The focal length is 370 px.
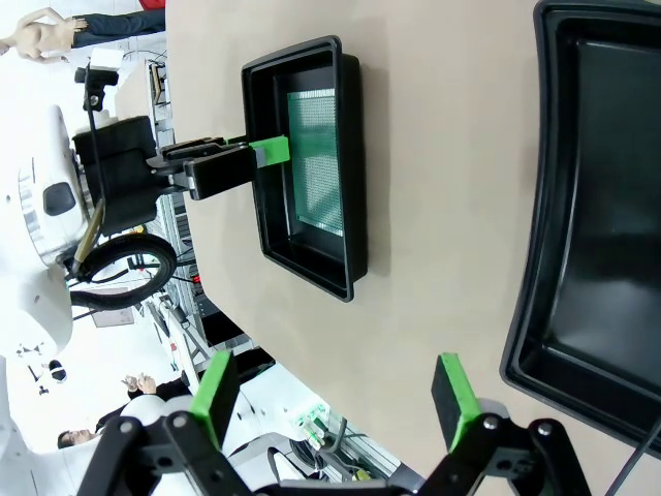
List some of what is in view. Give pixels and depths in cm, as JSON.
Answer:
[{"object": "green perforated BCB", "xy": [315, 160], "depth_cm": 30.6}]

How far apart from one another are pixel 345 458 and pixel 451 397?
720mm

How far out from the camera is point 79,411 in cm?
211.2

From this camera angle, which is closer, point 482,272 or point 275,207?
point 482,272

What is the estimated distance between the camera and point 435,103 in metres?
0.201

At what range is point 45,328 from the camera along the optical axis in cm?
22.0

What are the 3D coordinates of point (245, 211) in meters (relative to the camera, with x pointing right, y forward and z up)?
(-0.105, 0.446, 0.059)

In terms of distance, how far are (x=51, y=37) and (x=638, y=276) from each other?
308.9 centimetres

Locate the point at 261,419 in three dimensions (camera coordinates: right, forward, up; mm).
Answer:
(-132, 656, -308)

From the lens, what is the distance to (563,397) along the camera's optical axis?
152mm

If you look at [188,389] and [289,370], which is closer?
[289,370]

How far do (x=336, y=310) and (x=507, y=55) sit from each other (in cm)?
26.5

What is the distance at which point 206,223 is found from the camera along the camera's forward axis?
0.581 m

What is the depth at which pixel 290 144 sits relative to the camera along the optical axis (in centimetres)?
32.7

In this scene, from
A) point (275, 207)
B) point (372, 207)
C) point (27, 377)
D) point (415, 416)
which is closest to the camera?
point (372, 207)

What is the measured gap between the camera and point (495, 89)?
16.8 cm

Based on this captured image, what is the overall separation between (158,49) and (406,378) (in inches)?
138.66

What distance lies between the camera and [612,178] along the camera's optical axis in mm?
131
